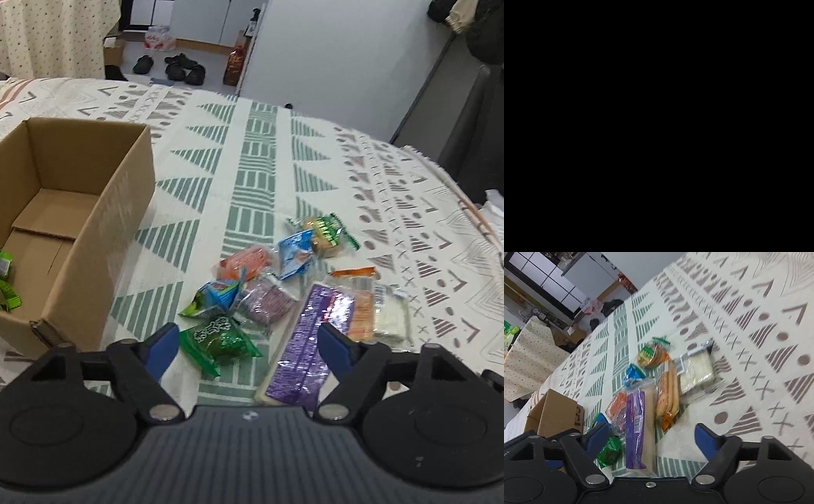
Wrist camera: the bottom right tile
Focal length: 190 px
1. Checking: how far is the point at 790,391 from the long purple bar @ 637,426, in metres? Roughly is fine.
approximately 0.18 m
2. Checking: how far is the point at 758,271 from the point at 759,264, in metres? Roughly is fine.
approximately 0.02 m
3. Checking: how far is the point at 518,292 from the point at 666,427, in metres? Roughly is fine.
approximately 3.61 m
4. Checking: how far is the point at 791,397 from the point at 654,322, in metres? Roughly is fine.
approximately 0.32 m
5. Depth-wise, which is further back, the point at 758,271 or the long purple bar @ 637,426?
the point at 758,271
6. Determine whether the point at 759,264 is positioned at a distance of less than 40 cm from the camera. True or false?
true
